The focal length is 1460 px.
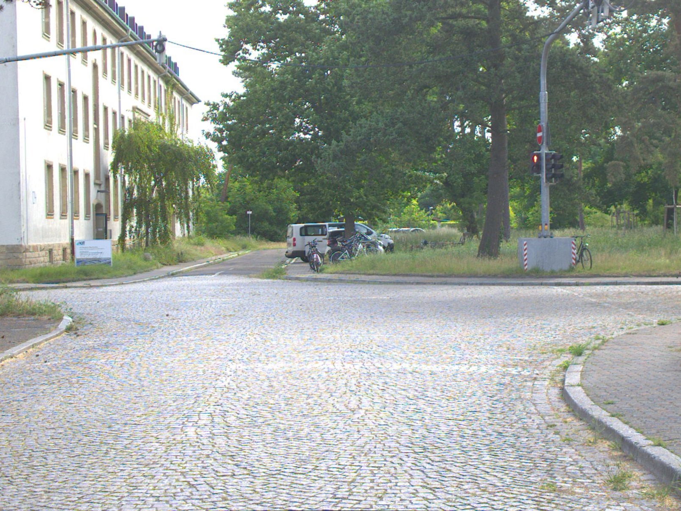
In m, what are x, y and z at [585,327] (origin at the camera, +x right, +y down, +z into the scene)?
(3.67, 1.07, 21.93)

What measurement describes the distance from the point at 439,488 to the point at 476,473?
23.3 inches

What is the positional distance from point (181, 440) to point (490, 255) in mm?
38706

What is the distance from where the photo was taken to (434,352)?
17.8 metres

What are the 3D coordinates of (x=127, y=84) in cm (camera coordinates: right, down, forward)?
(-1100, -878, 7505)

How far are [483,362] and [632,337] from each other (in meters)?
3.56

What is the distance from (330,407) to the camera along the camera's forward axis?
12388 millimetres

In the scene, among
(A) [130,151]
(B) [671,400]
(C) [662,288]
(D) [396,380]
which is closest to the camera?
(B) [671,400]

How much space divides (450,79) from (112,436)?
39.4 m

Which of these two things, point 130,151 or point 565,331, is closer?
point 565,331

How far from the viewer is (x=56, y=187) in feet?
184

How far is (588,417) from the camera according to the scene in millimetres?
11898

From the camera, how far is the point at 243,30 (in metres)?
60.2

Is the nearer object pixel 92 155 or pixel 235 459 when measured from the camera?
pixel 235 459

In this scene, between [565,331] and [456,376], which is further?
[565,331]

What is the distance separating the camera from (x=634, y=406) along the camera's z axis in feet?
38.9

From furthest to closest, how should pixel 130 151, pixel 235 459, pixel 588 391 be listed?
1. pixel 130 151
2. pixel 588 391
3. pixel 235 459

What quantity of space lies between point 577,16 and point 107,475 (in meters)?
33.9

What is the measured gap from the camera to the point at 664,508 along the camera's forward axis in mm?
8232

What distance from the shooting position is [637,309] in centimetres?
2636

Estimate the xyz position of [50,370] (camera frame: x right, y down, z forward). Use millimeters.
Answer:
(-3312, 1304, 16615)

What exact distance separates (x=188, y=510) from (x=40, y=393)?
650cm

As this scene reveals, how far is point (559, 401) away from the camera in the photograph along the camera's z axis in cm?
1320
